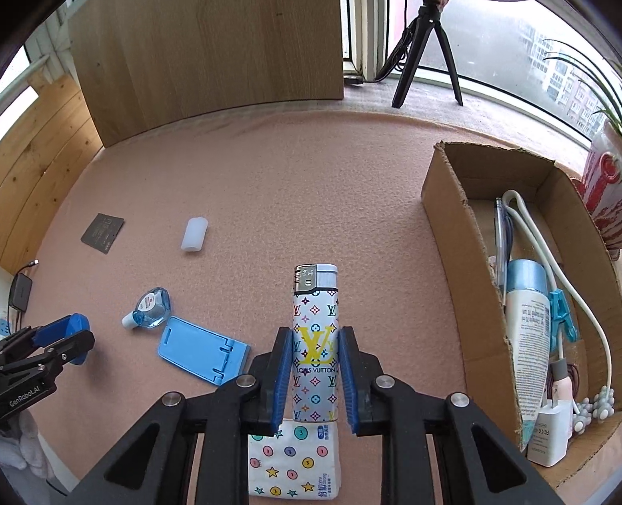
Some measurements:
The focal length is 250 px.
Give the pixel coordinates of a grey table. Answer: There isn't a grey table in this view.
The open cardboard box at pixel (454, 217) — depth? No need to be exact. Tell me briefly. Answer: Around 14cm.
does point (186, 254) sit further than 9cm away from the lens Answer: Yep
